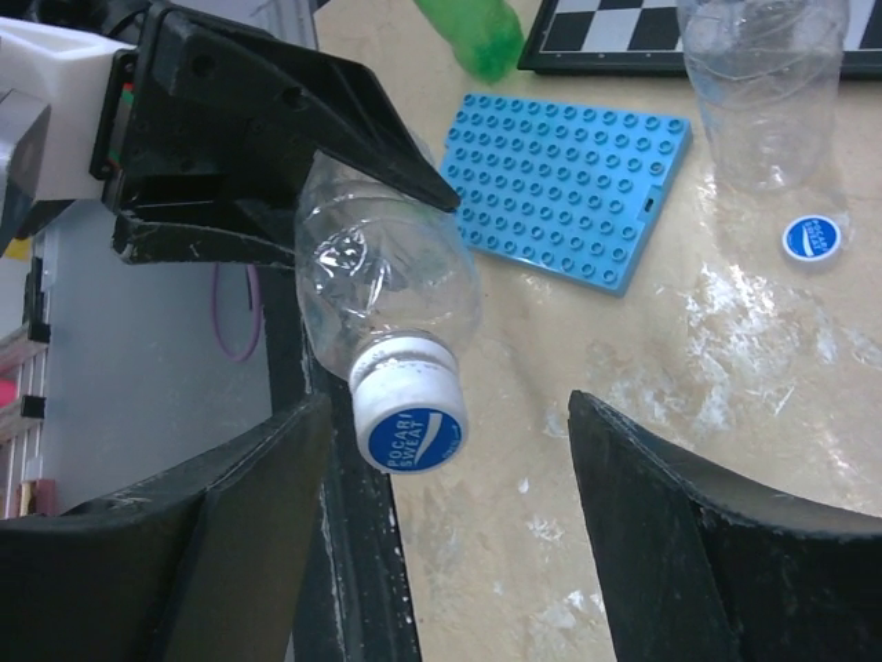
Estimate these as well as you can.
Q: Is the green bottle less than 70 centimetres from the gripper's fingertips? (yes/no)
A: Yes.
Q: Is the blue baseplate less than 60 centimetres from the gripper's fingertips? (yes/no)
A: Yes.
